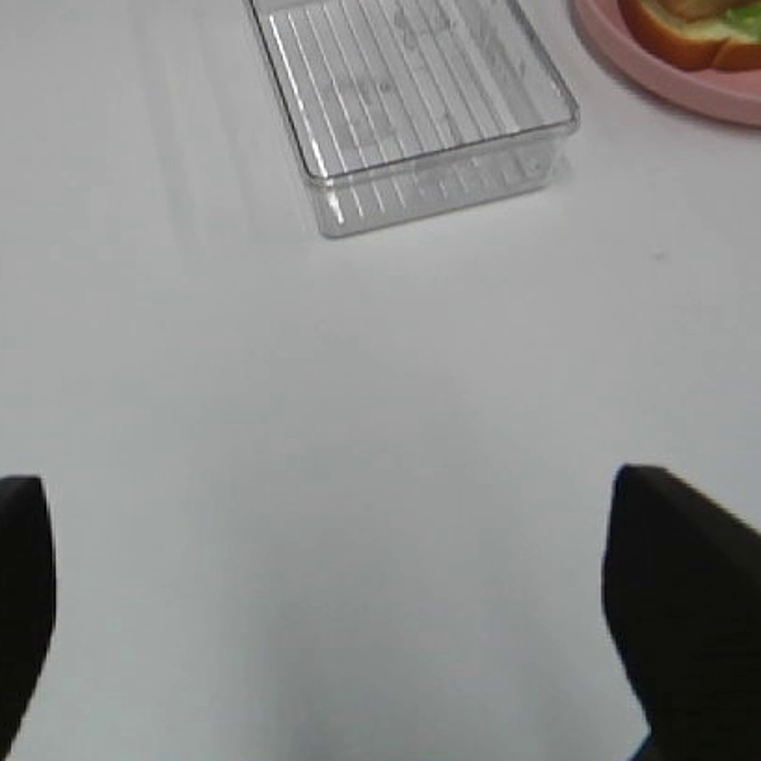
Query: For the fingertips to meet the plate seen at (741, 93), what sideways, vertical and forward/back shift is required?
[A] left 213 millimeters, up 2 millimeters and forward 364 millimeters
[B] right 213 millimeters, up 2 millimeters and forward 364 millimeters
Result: [B] right 213 millimeters, up 2 millimeters and forward 364 millimeters
